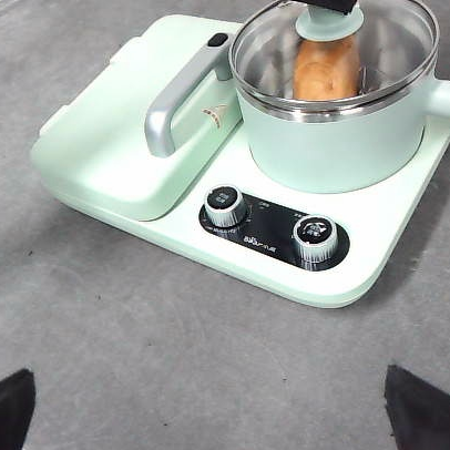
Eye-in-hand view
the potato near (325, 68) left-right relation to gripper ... Right.
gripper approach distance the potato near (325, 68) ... 31.0cm.
